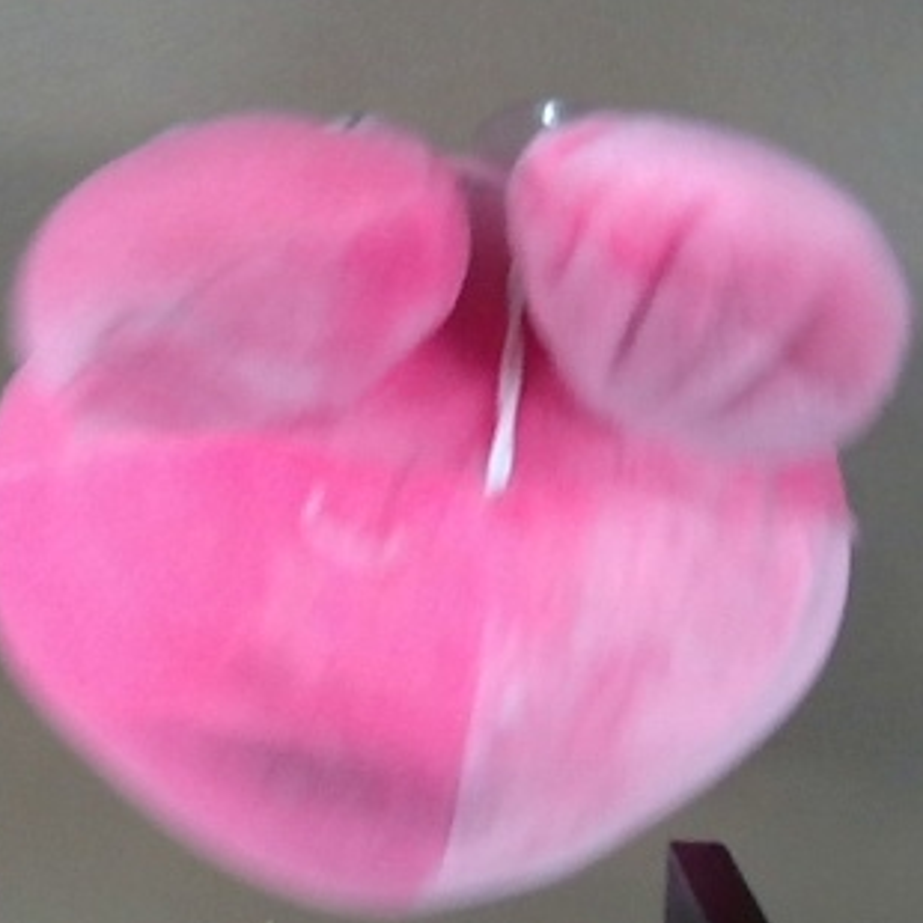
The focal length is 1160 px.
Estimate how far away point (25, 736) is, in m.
0.34
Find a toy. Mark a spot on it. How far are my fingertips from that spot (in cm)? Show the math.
Where the fingertips would meet: pixel (339, 867), depth ≈ 16.4 cm
Toy: pixel (412, 531), depth ≈ 17.3 cm
Ahead = object depth − fingertip depth = 17.3 − 16.4 = 0.9 cm
Right of the fingertips ≈ 1.0 cm
Down from the fingertips ≈ -4.7 cm
Straight-line distance = √(ahead² + right² + down²) = √(0.9² + 1.0² + (-4.7)²) = 4.9 cm
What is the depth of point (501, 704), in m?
0.18
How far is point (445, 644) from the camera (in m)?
0.18
